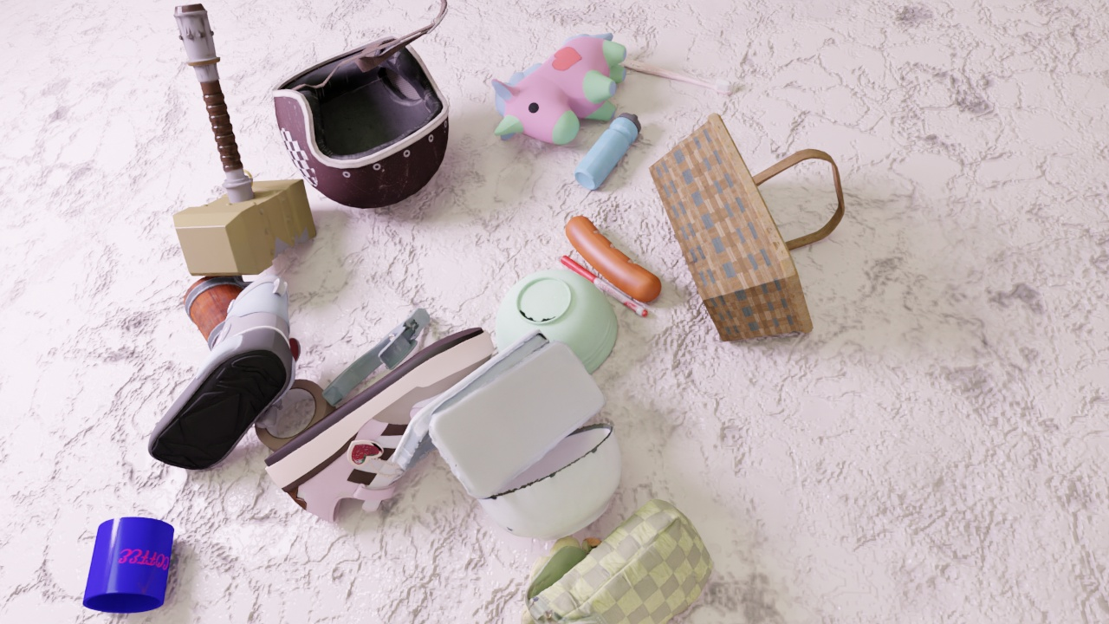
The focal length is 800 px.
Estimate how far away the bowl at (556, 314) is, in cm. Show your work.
Opposite edges: (500, 303), (618, 332)
Real span ≈ 14.4 cm
Span in pixels = √((618 - 500)² + (332 - 303)²) = 122 px
Distance from the camera = focal length × real span / span in pixels = 800 × 14.4 / 122 = 94.4 cm
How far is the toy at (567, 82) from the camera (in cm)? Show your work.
Opposite edges: (497, 126), (625, 58)
Real span ≈ 20.9 cm
Span in pixels = √((625 - 497)² + (126 - 58)²) = 145 px
Distance from the camera = focal length × real span / span in pixels = 800 × 20.9 / 145 = 115.3 cm
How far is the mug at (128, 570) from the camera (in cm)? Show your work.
Opposite edges: (128, 517), (128, 613)
Real span ≈ 10.8 cm
Span in pixels = 613 - 517 = 96 px
Distance from the camera = focal length × real span / span in pixels = 800 × 10.8 / 96 = 90.0 cm
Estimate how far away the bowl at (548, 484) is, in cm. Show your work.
Opposite edges: (489, 517), (613, 429)
Real span ≈ 15.2 cm
Span in pixels = √((613 - 489)² + (517 - 429)²) = 152 px
Distance from the camera = focal length × real span / span in pixels = 800 × 15.2 / 152 = 80.0 cm
